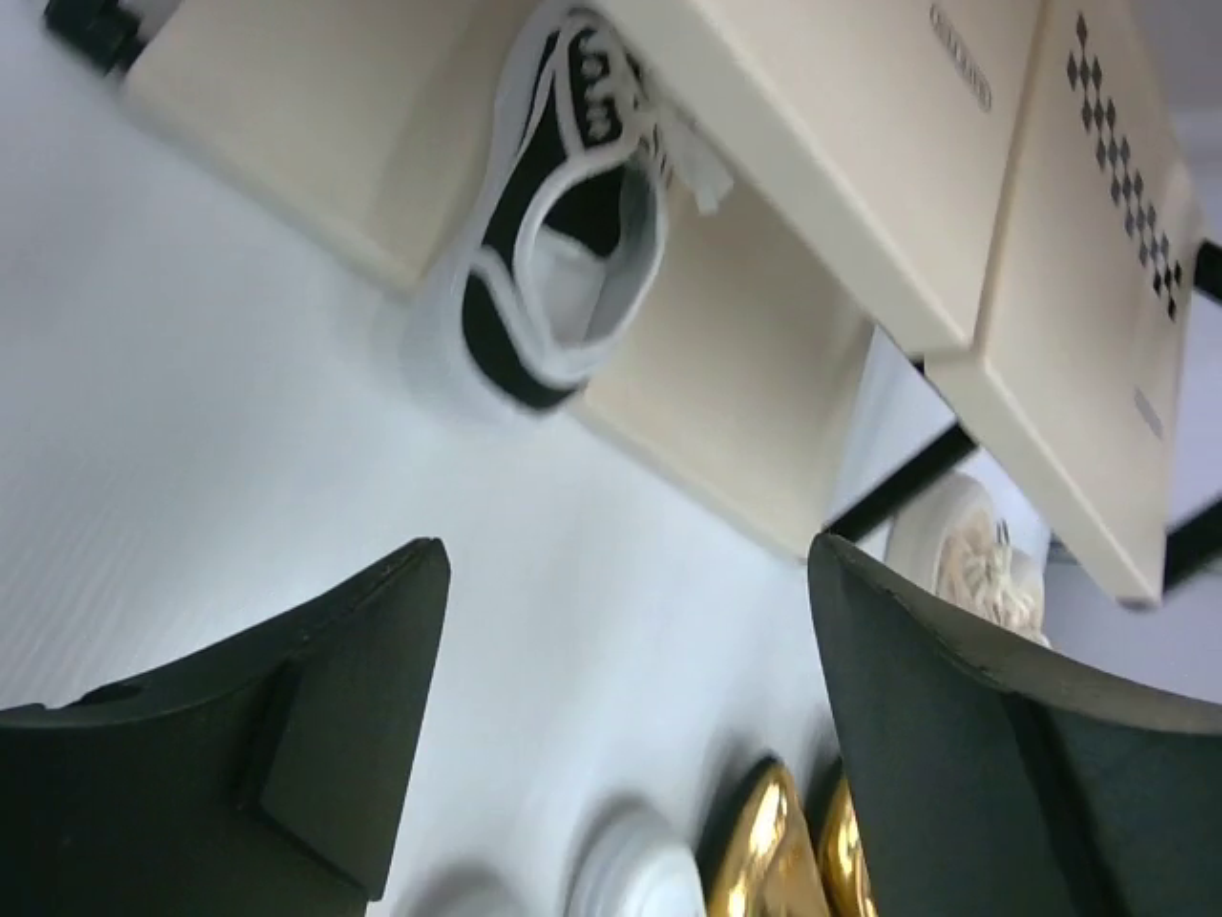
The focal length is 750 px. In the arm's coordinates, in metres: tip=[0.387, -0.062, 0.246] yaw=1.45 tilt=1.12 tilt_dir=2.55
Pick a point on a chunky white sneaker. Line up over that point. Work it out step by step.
Chunky white sneaker: at (638, 868)
Spot straight below the gripper: (268, 526)
Gap right in the picture ≈ 0.182 m
Gap up in the picture ≈ -0.188 m
Picture right, in the arm's axes = (cos(yaw), sin(yaw)) = (cos(1.45), sin(1.45)) = (0.121, 0.993)
Picture up, in the arm's axes = (-sin(yaw), cos(yaw)) = (-0.993, 0.121)
Move = gap right × picture right + gap up × picture up = 0.182 × (0.121, 0.993) + (-0.188) × (-0.993, 0.121) = (0.209, 0.158) m
Goal = tip + move = (0.387, -0.062) + (0.209, 0.158) = (0.596, 0.096) m
Length of the move = √(0.209² + 0.158²) = 0.262 m
Lined up before the move (within 0.02 m)? 0.262 ≥ 0.02, so no
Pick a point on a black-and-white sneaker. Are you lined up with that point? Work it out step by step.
Black-and-white sneaker: at (531, 297)
Spot straight below the gripper: (268, 526)
Gap right in the picture ≈ 0.056 m
Gap up in the picture ≈ 0.085 m
Picture right, in the arm's axes = (cos(yaw), sin(yaw)) = (cos(1.45), sin(1.45)) = (0.121, 0.993)
Picture up, in the arm's axes = (-sin(yaw), cos(yaw)) = (-0.993, 0.121)
Move = gap right × picture right + gap up × picture up = 0.056 × (0.121, 0.993) + 0.085 × (-0.993, 0.121) = (-0.078, 0.066) m
Goal = tip + move = (0.387, -0.062) + (-0.078, 0.066) = (0.309, 0.004) m
Length of the move = √((-0.078)² + 0.066²) = 0.102 m
Lined up (within 0.02 m)? 0.102 ≥ 0.02, so no
